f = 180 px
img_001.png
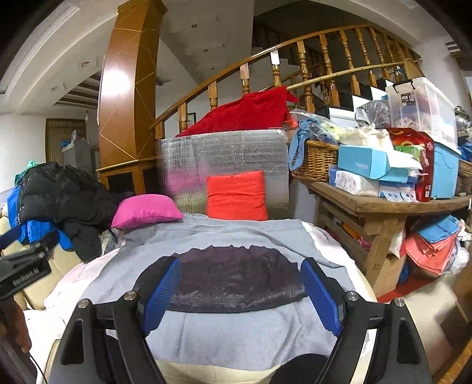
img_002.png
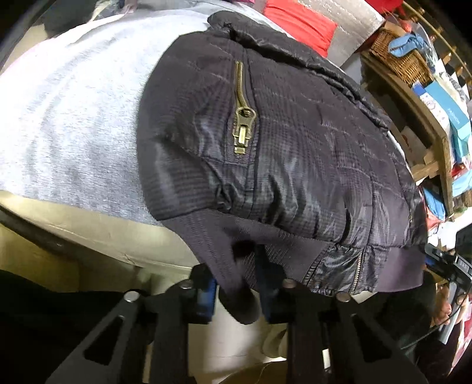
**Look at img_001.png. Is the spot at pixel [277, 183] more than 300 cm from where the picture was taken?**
no

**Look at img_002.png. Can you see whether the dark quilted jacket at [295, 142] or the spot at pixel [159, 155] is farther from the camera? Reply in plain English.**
Looks like the dark quilted jacket at [295, 142].

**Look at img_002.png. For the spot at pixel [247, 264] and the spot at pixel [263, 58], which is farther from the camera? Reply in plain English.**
The spot at pixel [263, 58] is further away.

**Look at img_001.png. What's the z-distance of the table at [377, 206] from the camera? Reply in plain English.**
Somewhere near 50.9 cm.

